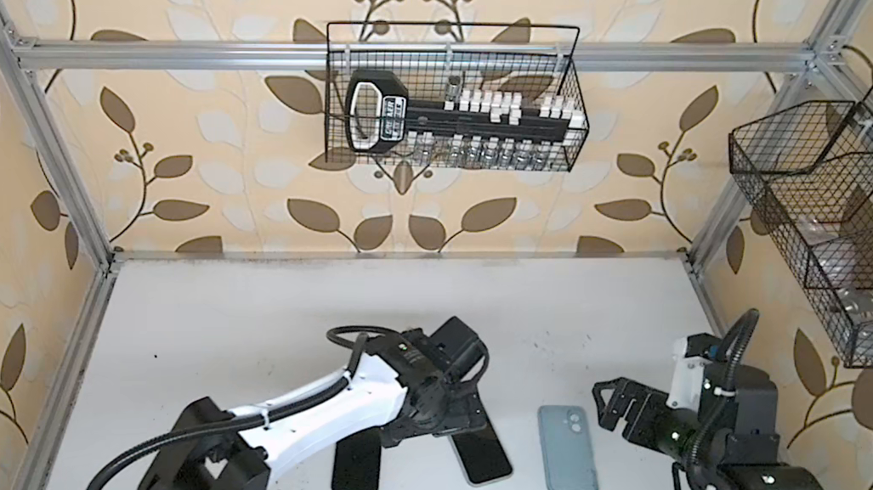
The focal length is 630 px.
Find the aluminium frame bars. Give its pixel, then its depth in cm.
(29, 59), 94.2 cm
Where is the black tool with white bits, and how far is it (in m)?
(380, 113), 0.848 m
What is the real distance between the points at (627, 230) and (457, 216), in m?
0.33
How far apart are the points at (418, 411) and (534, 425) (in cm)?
40.0
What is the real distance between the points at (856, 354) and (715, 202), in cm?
55.9
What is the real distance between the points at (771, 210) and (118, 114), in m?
0.98
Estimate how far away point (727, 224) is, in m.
1.18
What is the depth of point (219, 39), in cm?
93.5
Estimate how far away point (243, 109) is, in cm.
101.8
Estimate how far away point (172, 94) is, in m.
1.00
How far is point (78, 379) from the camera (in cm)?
108.1
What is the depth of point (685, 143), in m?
1.07
